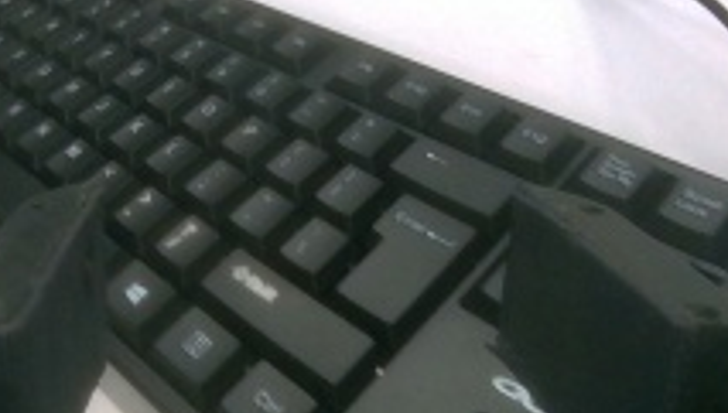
Depth to the point at <312, 11>, please.
About 11.7 inches.
How far does the camera sit from the point at <93, 407>?
About 7.2 inches.
Out of the point at <353, 93> and the point at <275, 209>, which is closer in?
The point at <275, 209>.
If I'm looking through this camera, how far away is the point at <162, 394>?
About 6.6 inches.
Looking at this photo, is the point at <456, 11> or the point at <39, 158> farther from where the picture was taken?
The point at <456, 11>.
